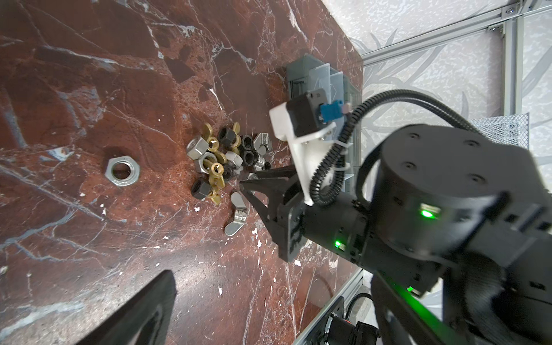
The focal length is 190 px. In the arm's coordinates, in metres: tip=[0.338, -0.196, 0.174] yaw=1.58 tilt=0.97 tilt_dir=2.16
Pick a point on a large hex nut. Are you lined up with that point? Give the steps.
Large hex nut: at (123, 170)
Spot straight below the gripper: (152, 225)
Gap right in the image ≈ -0.025 m
Gap up in the image ≈ 0.052 m
Image right, in the arm's axes = (cos(yaw), sin(yaw)) = (cos(1.58), sin(1.58)) = (-0.009, 1.000)
Image up, in the arm's axes = (-sin(yaw), cos(yaw)) = (-1.000, -0.009)
Move = gap right × image right + gap up × image up = -0.025 × (-0.009, 1.000) + 0.052 × (-1.000, -0.009) = (-0.052, -0.025) m
New position = tip + move = (0.338, -0.196) + (-0.052, -0.025) = (0.286, -0.221) m
Length of the move = √((-0.052)² + (-0.025)²) = 0.058 m
Lined up (within 0.02 m)? 0.058 ≥ 0.02, so no
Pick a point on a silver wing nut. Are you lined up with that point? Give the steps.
Silver wing nut: at (237, 215)
Spot straight below the gripper: (152, 225)
Gap right in the image ≈ 0.099 m
Gap up in the image ≈ -0.005 m (measured in the arm's xy plane; from this camera angle, the point appears above the landing spot)
Image right, in the arm's axes = (cos(yaw), sin(yaw)) = (cos(1.58), sin(1.58)) = (-0.009, 1.000)
Image up, in the arm's axes = (-sin(yaw), cos(yaw)) = (-1.000, -0.009)
Move = gap right × image right + gap up × image up = 0.099 × (-0.009, 1.000) + (-0.005) × (-1.000, -0.009) = (0.004, 0.099) m
New position = tip + move = (0.338, -0.196) + (0.004, 0.099) = (0.342, -0.097) m
Length of the move = √(0.004² + 0.099²) = 0.099 m
Lined up (within 0.02 m)? 0.099 ≥ 0.02, so no
